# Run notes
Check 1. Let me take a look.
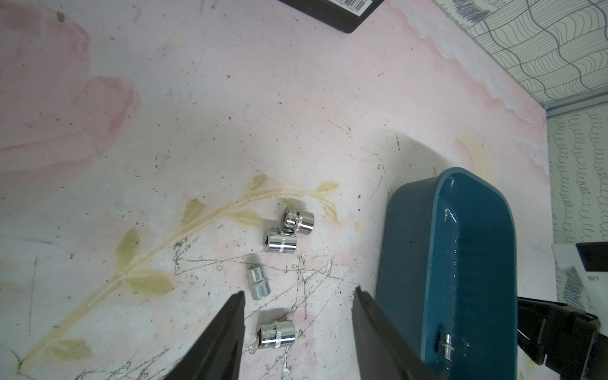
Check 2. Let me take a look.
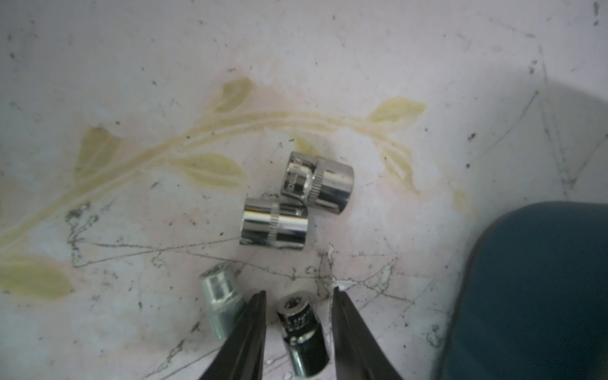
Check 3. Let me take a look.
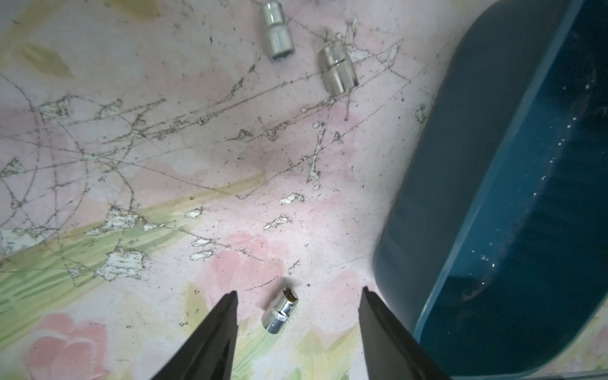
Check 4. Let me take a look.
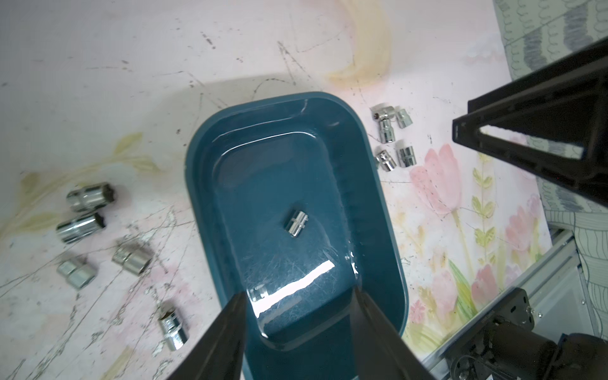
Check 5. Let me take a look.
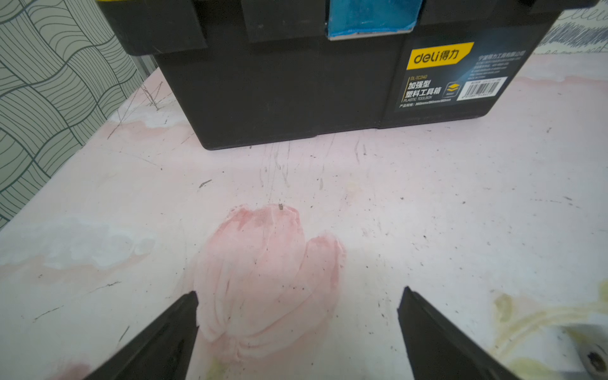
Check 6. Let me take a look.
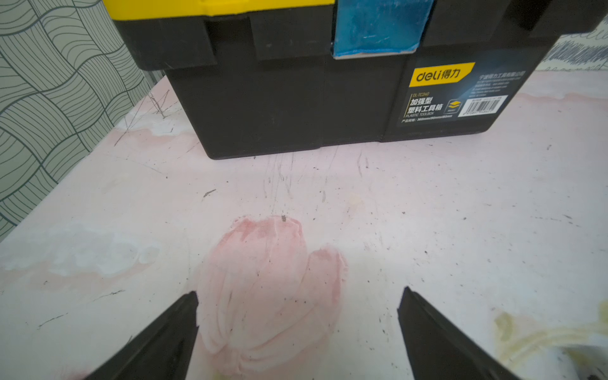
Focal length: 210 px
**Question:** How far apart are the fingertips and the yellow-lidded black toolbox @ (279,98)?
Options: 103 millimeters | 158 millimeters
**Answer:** 158 millimeters

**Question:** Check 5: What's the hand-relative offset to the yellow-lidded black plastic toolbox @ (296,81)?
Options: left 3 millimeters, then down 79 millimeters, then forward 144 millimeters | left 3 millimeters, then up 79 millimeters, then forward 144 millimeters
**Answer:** left 3 millimeters, then up 79 millimeters, then forward 144 millimeters

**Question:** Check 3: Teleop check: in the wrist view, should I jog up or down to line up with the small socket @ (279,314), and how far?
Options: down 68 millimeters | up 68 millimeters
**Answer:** down 68 millimeters

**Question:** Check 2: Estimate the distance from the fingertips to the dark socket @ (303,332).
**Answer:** 10 millimeters

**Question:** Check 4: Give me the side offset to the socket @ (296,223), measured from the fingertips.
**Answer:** left 4 millimeters

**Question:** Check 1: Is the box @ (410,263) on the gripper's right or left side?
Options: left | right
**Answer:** right

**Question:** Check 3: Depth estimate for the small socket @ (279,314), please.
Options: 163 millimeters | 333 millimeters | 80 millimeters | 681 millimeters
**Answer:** 163 millimeters

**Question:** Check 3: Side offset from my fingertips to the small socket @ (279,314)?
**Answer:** left 15 millimeters

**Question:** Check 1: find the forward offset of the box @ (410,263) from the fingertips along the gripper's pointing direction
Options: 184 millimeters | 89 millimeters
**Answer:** 89 millimeters

